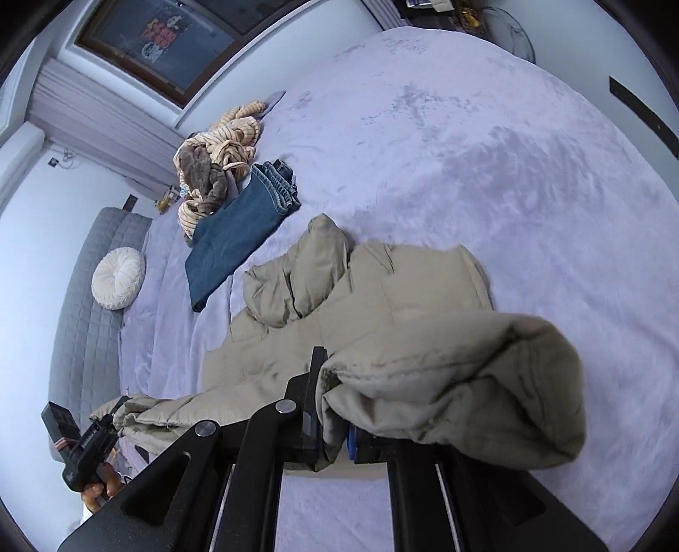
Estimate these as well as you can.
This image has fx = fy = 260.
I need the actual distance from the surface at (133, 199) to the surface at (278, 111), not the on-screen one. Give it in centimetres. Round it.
Approx. 168 cm
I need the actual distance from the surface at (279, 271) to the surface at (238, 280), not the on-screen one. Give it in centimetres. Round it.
Approx. 22 cm
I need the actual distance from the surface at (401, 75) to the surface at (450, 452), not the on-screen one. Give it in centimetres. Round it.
Approx. 84 cm
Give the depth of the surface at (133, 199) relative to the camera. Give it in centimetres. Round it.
Approx. 169 cm
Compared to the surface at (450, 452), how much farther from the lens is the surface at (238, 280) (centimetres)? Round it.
Approx. 56 cm
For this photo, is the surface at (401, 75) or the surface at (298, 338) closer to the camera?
The surface at (298, 338)
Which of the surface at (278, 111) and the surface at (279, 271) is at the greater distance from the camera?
The surface at (278, 111)
